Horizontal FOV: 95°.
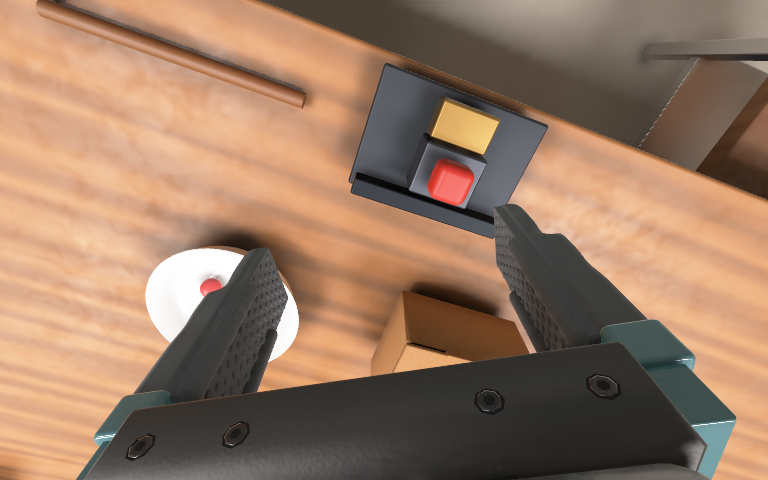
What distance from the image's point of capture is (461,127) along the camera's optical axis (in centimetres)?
31.3

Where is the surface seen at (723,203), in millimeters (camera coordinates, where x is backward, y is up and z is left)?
(-413, 43, -398)

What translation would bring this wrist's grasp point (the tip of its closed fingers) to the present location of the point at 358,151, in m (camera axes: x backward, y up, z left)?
(-0.200, 0.095, 0.026)

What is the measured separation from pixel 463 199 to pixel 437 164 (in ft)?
0.124

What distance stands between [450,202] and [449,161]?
0.035m

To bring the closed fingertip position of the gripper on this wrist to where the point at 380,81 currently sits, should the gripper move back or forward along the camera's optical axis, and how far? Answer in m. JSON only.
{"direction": "forward", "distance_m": 0.171}

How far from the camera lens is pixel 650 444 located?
47mm

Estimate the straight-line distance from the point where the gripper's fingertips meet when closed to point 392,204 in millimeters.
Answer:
207

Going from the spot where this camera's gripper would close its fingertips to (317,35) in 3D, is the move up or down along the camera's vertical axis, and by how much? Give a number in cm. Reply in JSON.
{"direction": "up", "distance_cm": 20.1}

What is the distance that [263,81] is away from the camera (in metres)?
0.340

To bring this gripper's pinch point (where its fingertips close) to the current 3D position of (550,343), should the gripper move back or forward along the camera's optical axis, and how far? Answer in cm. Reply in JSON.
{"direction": "back", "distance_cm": 5.1}

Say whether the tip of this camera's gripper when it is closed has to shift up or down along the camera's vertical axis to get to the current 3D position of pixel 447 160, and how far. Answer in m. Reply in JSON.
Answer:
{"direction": "up", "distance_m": 0.075}

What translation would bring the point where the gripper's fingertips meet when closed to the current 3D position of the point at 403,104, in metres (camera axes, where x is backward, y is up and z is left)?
(-0.179, 0.135, -0.018)

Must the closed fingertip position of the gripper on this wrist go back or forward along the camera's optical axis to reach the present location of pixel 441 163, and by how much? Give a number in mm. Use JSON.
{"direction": "forward", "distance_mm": 144}

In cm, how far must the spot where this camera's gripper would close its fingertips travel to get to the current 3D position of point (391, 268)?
30.2

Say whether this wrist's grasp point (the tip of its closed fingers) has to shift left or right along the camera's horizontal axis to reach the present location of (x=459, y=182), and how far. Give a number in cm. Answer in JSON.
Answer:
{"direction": "right", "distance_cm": 6.3}

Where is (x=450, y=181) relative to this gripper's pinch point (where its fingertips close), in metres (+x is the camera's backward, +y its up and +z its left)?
(-0.142, 0.056, -0.056)

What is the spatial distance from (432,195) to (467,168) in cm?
3.7

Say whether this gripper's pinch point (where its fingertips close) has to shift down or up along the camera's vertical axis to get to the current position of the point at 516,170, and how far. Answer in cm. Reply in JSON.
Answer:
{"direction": "up", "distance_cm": 7.8}

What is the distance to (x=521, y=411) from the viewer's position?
2.14 inches
